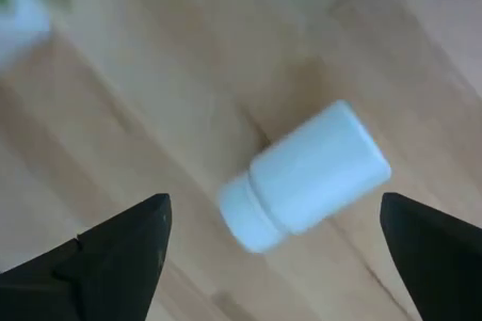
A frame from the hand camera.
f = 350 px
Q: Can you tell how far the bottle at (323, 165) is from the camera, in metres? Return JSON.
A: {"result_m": 0.137}
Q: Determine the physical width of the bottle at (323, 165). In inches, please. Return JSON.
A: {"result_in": 1.5}
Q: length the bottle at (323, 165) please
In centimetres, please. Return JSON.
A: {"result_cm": 7.1}
